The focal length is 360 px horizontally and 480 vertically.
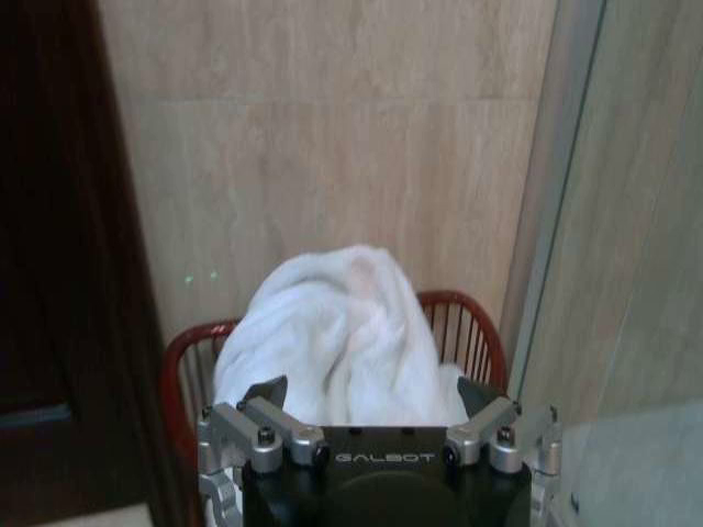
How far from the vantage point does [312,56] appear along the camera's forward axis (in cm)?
40.1

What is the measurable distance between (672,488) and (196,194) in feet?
1.869

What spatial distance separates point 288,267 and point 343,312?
0.072 metres

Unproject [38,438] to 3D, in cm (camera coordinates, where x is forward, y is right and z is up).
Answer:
(59.3, -53.4, -21.6)

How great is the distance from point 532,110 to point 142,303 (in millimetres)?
535

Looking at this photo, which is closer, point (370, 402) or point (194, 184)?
point (370, 402)

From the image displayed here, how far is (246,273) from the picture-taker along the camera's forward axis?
1.524 feet

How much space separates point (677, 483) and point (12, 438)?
92.2cm

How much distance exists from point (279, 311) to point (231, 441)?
0.748ft

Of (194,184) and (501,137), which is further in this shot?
(501,137)

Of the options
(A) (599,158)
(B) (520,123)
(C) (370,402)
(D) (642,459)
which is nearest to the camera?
(C) (370,402)

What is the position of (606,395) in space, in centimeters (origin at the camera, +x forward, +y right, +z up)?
(43.7, 31.1, -11.9)

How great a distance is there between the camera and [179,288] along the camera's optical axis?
44.9 cm

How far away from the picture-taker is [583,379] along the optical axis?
47.1 centimetres

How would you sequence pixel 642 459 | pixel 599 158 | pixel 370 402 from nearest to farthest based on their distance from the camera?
pixel 370 402 → pixel 642 459 → pixel 599 158

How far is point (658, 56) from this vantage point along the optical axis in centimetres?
39.7

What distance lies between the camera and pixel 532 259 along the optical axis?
1.690ft

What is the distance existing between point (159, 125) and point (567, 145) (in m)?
0.496

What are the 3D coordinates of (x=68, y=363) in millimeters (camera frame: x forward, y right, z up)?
(561, -459, -115)

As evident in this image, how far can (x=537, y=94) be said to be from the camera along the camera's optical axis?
18.68 inches

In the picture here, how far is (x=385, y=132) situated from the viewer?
1.466 ft

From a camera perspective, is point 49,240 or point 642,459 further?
point 49,240

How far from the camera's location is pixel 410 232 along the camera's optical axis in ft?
1.639
